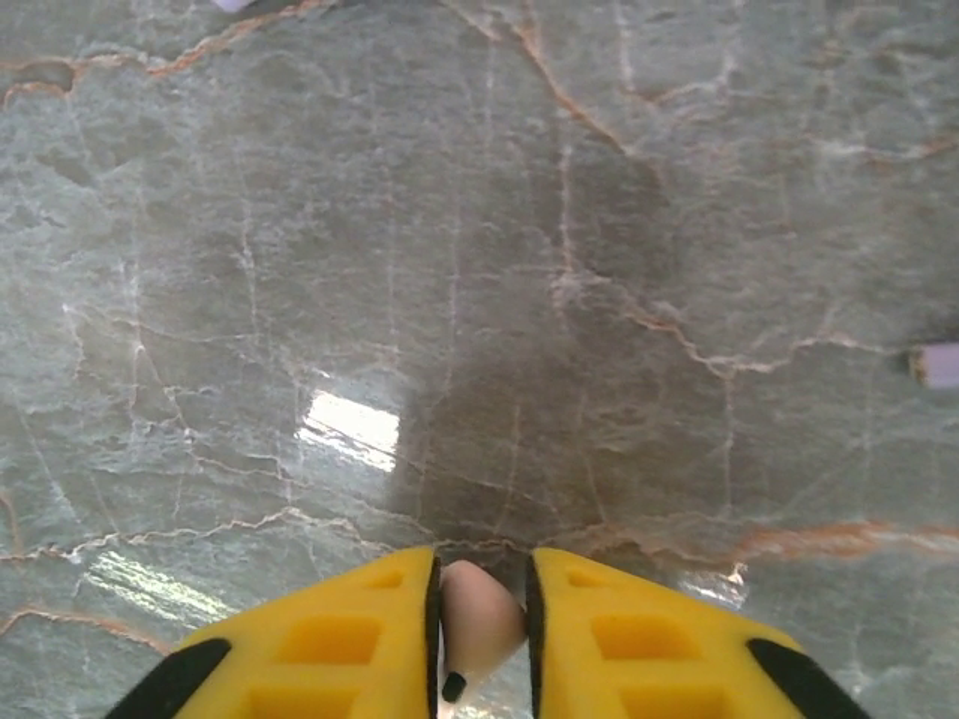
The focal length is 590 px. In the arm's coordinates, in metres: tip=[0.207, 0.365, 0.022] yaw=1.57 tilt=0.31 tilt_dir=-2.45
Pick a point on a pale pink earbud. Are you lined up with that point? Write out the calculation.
Pale pink earbud: at (480, 611)
Spot straight below the gripper: (487, 574)
Gap right in the picture ≈ 0.000 m
Gap up in the picture ≈ -0.002 m
Picture right, in the arm's axes = (cos(yaw), sin(yaw)) = (cos(1.57), sin(1.57)) = (0.001, 1.000)
Picture up, in the arm's axes = (-sin(yaw), cos(yaw)) = (-1.000, 0.001)
Move = gap right × picture right + gap up × picture up = 0.000 × (0.001, 1.000) + (-0.002) × (-1.000, 0.001) = (0.002, 0.000) m
Goal = tip + move = (0.207, 0.365) + (0.002, 0.000) = (0.209, 0.365) m
Distance to move = √(0.002² + 0.000²) = 0.002 m
Lined up (within 0.02 m)? 0.002 < 0.02, so yes
